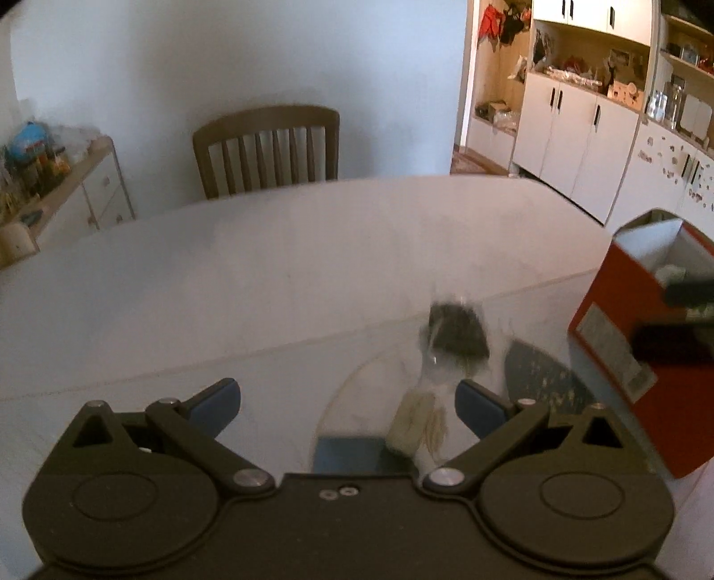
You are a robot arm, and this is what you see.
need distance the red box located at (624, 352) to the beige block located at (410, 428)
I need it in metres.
0.194
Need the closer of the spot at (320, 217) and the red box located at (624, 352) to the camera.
red box located at (624, 352)
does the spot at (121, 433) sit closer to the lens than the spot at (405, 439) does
Yes.
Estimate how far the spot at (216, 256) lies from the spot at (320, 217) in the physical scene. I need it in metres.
0.131
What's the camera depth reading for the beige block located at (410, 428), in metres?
0.193
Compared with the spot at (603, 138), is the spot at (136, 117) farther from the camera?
No.
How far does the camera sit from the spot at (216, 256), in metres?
0.341
